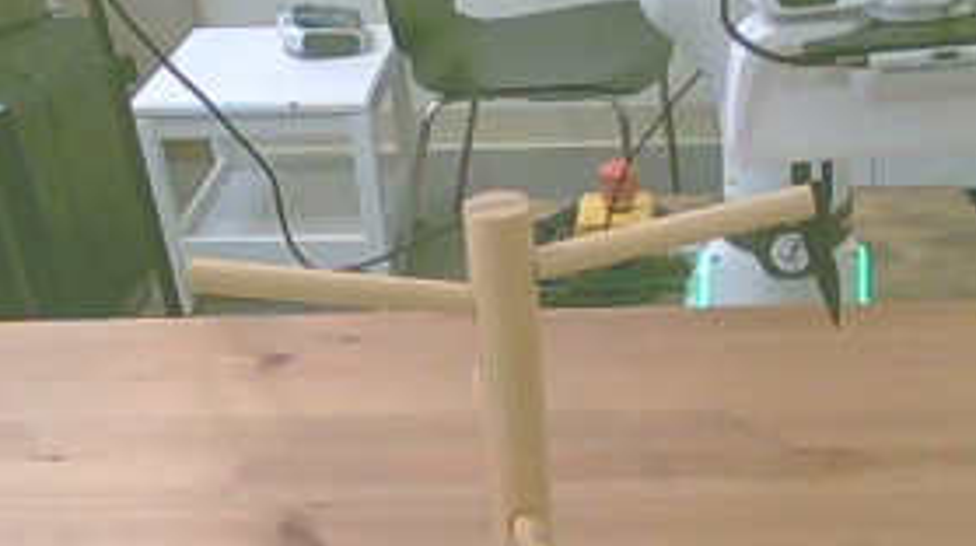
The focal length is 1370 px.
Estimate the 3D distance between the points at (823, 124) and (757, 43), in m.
0.057
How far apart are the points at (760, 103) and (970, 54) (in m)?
0.108
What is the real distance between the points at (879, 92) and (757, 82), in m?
0.063
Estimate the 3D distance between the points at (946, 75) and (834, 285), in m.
0.126
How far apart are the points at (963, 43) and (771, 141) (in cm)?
10.6
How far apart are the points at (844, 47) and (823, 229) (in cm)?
9.8
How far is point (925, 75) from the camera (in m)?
0.696
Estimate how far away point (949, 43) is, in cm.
69.2
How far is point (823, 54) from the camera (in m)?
0.695
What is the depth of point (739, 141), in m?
0.713
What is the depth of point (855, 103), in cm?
70.3
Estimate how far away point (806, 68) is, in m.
0.698
